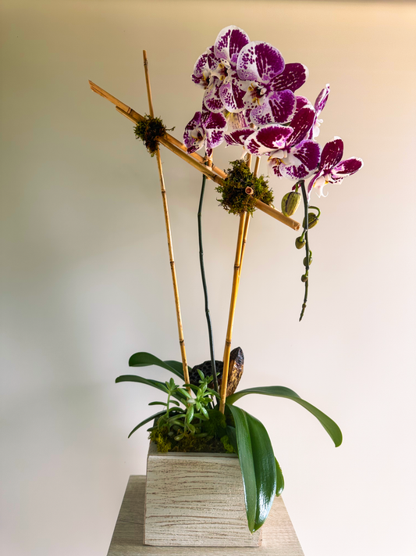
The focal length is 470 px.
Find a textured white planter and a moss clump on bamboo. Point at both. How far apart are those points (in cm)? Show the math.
Textured white planter: pixel (195, 501), depth ≈ 61.5 cm
Moss clump on bamboo: pixel (239, 188), depth ≈ 59.0 cm
Offset in the image plane ≈ 40.4 cm
Depth offset = 61.5 - 59.0 = 2.5 cm
Distance = sqrt(offset in the image plane^2 + depth offset^2) = sqrt(40.4^2 + 2.5^2) = 40.5 cm
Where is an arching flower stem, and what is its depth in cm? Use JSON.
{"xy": [204, 282], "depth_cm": 66.5}
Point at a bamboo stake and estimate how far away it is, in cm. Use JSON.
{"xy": [168, 233], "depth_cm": 69.1}
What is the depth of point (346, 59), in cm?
85.1
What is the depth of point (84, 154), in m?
0.84
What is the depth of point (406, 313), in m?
0.86
